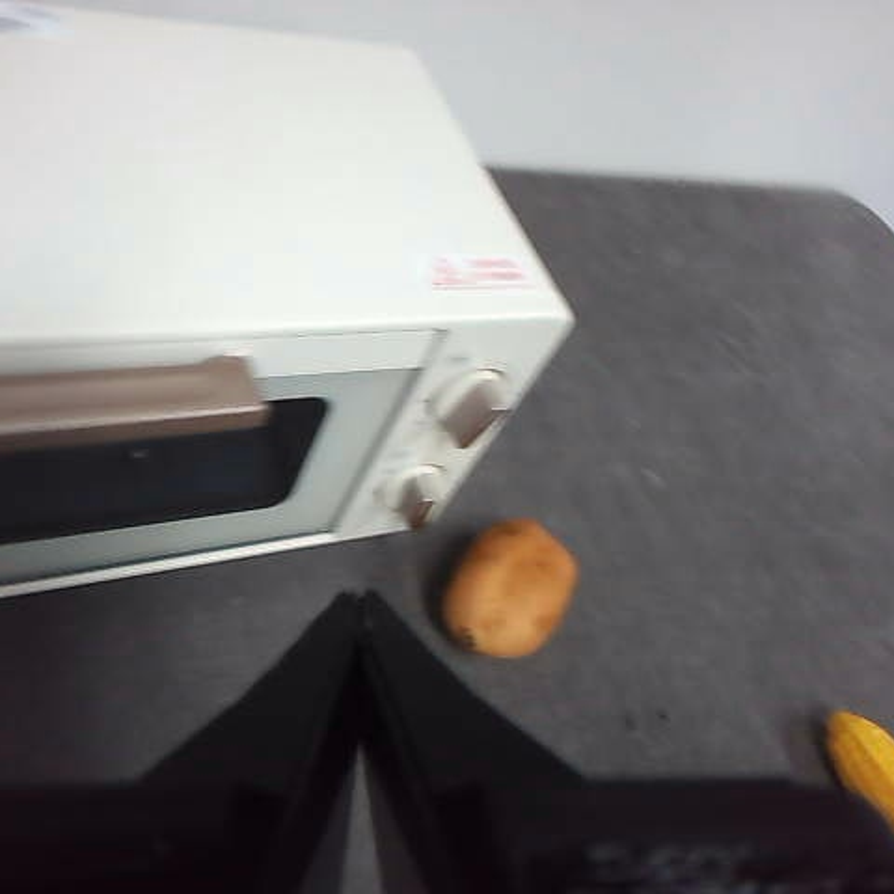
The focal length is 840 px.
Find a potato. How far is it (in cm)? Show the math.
Location: (511, 587)
Edges: (477, 650), (545, 532)
Size in pixels = sqrt((545 - 477)**2 + (650 - 532)**2) = 136 px
Actual size ~ 7.9 cm
Depth = focal length * actual size / size in pixels = 840 * 7.9 / 136 = 48.8 cm
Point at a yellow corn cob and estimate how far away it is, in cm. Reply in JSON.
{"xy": [874, 764], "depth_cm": 48.9}
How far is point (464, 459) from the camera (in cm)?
44.1
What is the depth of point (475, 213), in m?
0.39
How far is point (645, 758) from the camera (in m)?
0.48
